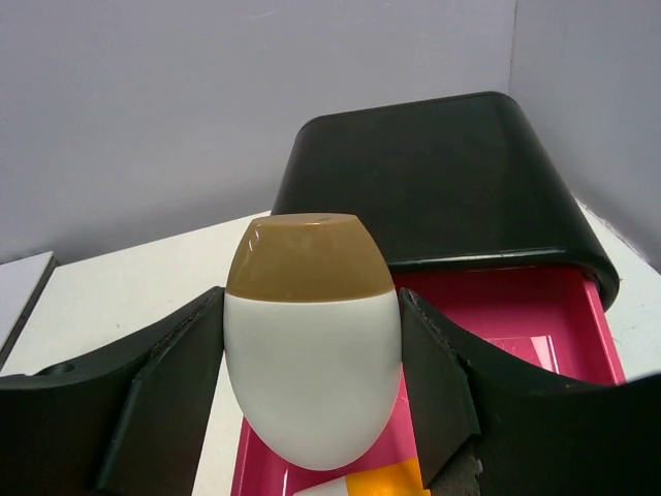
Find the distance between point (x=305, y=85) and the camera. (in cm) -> 53.2 cm
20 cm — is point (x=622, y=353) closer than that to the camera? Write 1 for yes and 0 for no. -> 0
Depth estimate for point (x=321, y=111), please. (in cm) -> 55.7 cm
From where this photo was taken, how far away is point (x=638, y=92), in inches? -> 14.6 in
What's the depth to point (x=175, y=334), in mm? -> 99 mm
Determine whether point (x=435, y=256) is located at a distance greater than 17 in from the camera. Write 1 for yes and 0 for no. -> 0
